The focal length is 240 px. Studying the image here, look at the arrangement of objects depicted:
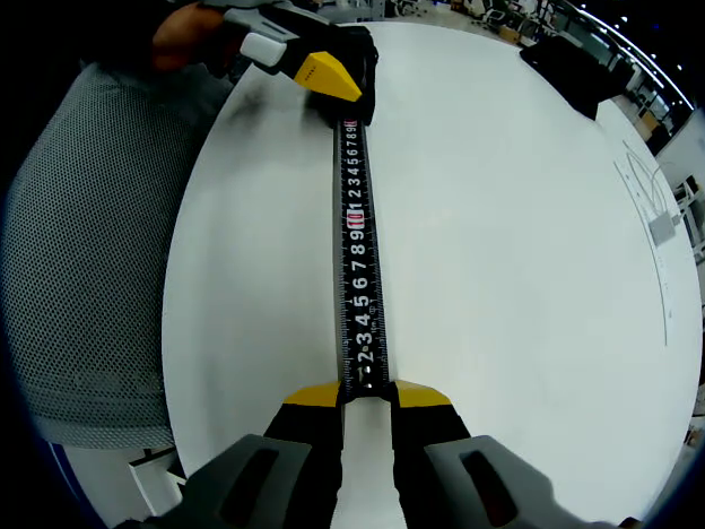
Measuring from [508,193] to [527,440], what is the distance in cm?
18.8

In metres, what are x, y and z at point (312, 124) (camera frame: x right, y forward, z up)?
(-0.038, 0.192, 0.128)

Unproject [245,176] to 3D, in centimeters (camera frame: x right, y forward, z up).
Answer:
(-8.9, 17.7, 7.3)

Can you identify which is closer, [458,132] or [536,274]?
[536,274]

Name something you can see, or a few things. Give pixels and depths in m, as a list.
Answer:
- blade (354, 251): 0.136 m

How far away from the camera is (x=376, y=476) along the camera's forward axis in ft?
0.336

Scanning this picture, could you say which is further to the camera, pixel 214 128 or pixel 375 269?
pixel 214 128

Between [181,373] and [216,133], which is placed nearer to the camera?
[181,373]

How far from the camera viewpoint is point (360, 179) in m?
0.152

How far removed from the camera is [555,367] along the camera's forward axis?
112 mm

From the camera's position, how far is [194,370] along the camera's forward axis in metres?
0.130

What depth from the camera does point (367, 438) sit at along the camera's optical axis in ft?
0.367

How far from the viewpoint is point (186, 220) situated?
0.169 meters

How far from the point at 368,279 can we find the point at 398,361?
49 millimetres

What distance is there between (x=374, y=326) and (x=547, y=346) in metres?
0.125

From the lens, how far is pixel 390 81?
8.39 inches

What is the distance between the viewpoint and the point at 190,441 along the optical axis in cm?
11.1

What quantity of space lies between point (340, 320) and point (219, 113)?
11.34 inches
